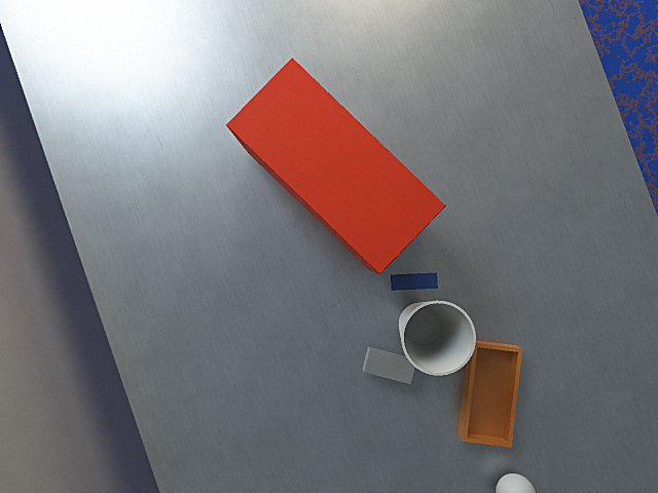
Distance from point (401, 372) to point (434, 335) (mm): 70 millimetres
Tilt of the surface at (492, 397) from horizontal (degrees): 0 deg
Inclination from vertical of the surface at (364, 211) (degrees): 90 deg
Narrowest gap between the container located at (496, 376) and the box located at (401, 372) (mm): 72 millimetres
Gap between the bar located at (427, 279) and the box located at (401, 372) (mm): 84 millimetres
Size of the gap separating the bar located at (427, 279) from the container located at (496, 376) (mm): 85 millimetres
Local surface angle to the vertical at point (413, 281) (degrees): 90 deg
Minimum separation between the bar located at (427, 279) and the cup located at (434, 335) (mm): 18 millimetres
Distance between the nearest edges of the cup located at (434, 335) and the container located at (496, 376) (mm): 37 millimetres
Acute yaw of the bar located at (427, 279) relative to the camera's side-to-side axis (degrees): 3 deg
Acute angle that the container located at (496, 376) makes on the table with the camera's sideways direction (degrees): 83 deg
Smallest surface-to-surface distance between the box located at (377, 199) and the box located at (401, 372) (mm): 106 millimetres
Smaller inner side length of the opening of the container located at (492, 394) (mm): 55 millimetres
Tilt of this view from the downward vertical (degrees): 1 deg
